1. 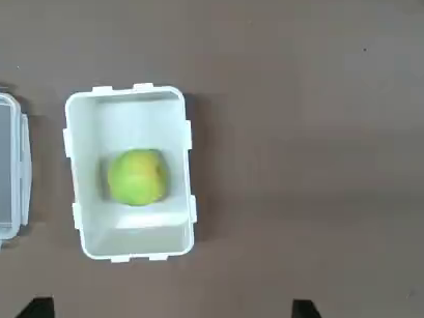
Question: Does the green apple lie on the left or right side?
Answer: left

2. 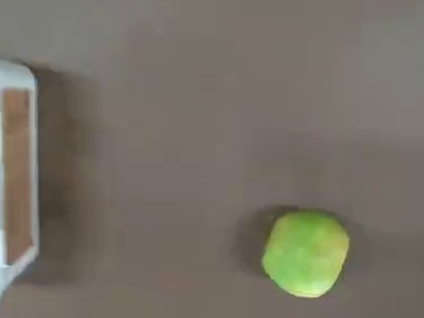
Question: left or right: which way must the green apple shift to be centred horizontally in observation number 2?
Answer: left

